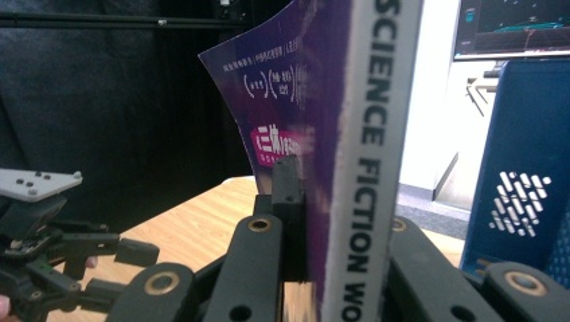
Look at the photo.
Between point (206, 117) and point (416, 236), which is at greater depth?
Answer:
I'd go with point (206, 117).
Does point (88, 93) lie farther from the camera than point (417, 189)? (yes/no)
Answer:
No.
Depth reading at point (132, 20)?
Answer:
Somewhere near 108.7 cm.
